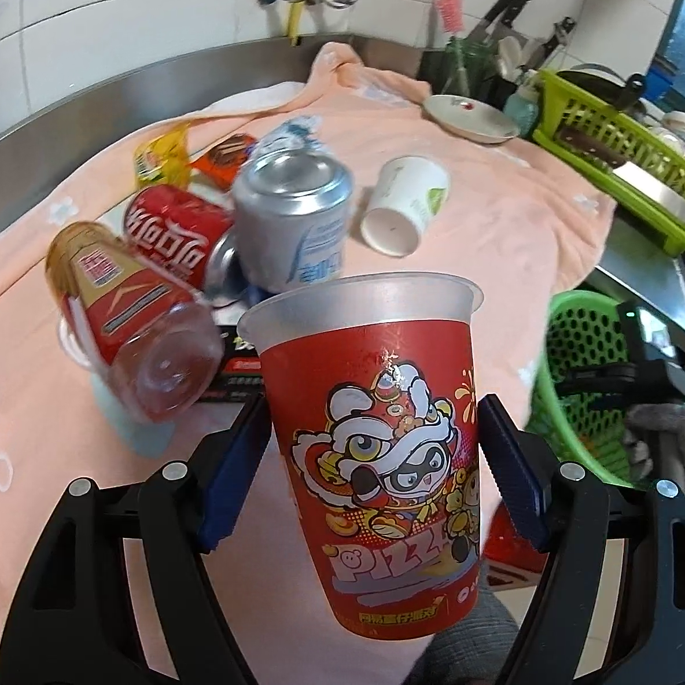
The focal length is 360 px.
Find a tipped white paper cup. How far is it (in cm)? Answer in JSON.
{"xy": [407, 205], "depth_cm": 27.9}
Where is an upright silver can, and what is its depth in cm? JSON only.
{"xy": [294, 217], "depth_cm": 16.0}
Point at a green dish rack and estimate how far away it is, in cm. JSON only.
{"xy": [632, 159], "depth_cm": 44.9}
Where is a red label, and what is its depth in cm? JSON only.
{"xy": [135, 321], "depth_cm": 12.5}
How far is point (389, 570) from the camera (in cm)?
8.1
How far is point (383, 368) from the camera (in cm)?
8.9
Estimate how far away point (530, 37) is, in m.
0.608
